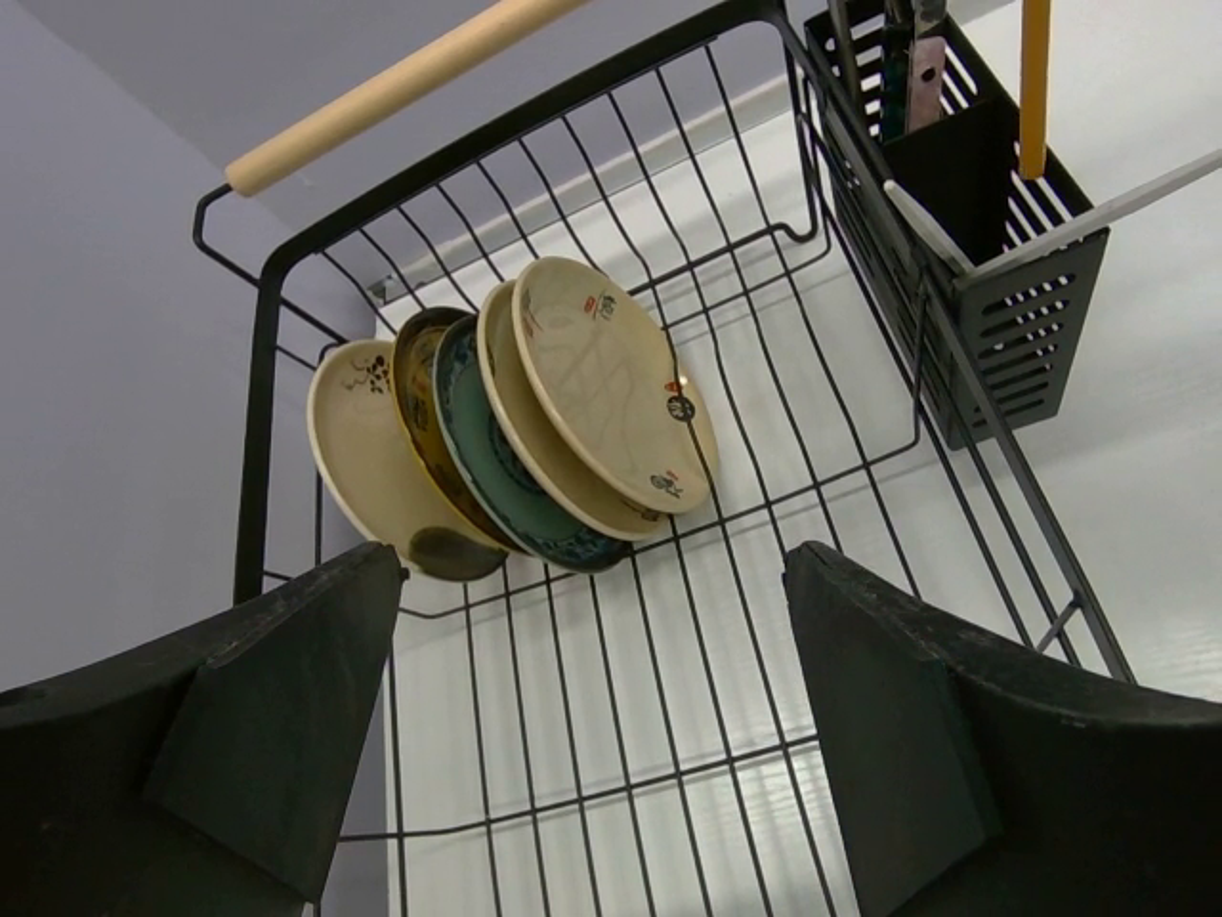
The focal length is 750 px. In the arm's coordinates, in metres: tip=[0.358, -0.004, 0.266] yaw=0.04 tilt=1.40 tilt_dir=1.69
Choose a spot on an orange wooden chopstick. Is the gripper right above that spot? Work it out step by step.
Orange wooden chopstick: at (1033, 81)
Going straight down, the gripper lands at: (831, 733)
Gap right in the picture ~ 0.116 m
Gap up in the picture ~ 0.142 m
Picture right, in the arm's axes = (cos(yaw), sin(yaw)) = (cos(0.04), sin(0.04)) = (0.999, 0.040)
Picture up, in the arm's axes = (-sin(yaw), cos(yaw)) = (-0.040, 0.999)
Move = gap right * picture right + gap up * picture up = 0.116 * (0.999, 0.040) + 0.142 * (-0.040, 0.999) = (0.110, 0.146) m
Goal = tip + move = (0.358, -0.004) + (0.110, 0.146) = (0.468, 0.142) m
Distance to move = sqrt(0.110**2 + 0.146**2) = 0.183 m
Lined up (within 0.02 m)? 0.183 >= 0.02, so no
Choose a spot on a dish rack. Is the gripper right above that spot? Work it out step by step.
Dish rack: at (604, 740)
Going straight down, the gripper lands at: (831, 733)
Gap right in the picture ~ -0.117 m
Gap up in the picture ~ 0.005 m
Picture right, in the arm's axes = (cos(yaw), sin(yaw)) = (cos(0.04), sin(0.04)) = (0.999, 0.040)
Picture up, in the arm's axes = (-sin(yaw), cos(yaw)) = (-0.040, 0.999)
Move = gap right * picture right + gap up * picture up = -0.117 * (0.999, 0.040) + 0.005 * (-0.040, 0.999) = (-0.117, 0.000) m
Goal = tip + move = (0.358, -0.004) + (-0.117, 0.000) = (0.241, -0.004) m
Distance to move = sqrt((-0.117)**2 + 0.000**2) = 0.117 m
Lined up (within 0.02 m)? 0.117 >= 0.02, so no
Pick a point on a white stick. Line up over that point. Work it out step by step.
White stick: at (927, 228)
Going straight down, the gripper lands at: (831, 733)
Gap right in the picture ~ 0.081 m
Gap up in the picture ~ 0.124 m
Picture right, in the arm's axes = (cos(yaw), sin(yaw)) = (cos(0.04), sin(0.04)) = (0.999, 0.040)
Picture up, in the arm's axes = (-sin(yaw), cos(yaw)) = (-0.040, 0.999)
Move = gap right * picture right + gap up * picture up = 0.081 * (0.999, 0.040) + 0.124 * (-0.040, 0.999) = (0.076, 0.127) m
Goal = tip + move = (0.358, -0.004) + (0.076, 0.127) = (0.434, 0.123) m
Distance to move = sqrt(0.076**2 + 0.127**2) = 0.148 m
Lined up before moving (within 0.02 m)? 0.148 >= 0.02, so no
